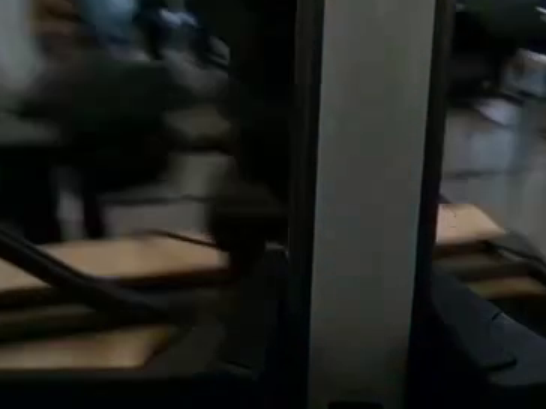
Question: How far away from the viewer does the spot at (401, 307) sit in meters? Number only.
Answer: 0.072

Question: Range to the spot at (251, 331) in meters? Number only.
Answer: 0.068

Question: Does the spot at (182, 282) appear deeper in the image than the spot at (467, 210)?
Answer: no

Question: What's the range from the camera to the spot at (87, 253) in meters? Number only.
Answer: 0.641

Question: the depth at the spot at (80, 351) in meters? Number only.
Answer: 0.506

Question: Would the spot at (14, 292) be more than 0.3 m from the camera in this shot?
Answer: yes

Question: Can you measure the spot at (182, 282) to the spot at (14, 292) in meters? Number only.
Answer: 0.184

